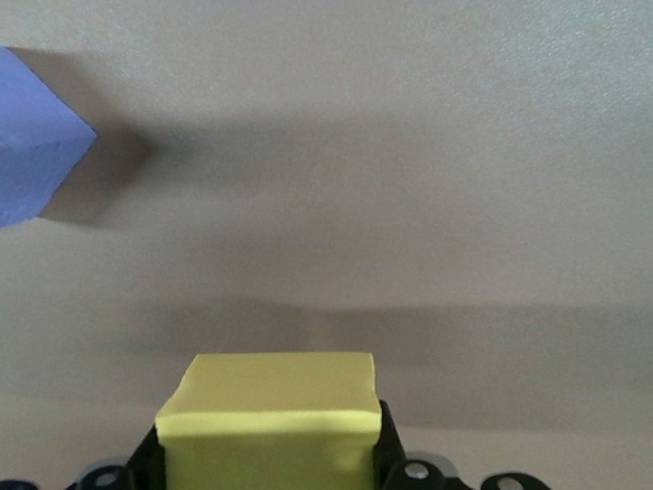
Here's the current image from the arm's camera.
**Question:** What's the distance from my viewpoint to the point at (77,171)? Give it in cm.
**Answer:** 24 cm

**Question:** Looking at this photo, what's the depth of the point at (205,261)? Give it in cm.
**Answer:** 24 cm

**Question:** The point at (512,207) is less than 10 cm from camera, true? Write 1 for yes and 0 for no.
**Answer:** 0

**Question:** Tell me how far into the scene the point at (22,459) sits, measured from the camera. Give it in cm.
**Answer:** 30 cm

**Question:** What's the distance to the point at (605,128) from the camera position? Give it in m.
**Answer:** 0.20 m

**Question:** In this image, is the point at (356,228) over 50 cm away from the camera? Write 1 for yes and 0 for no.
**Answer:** 0

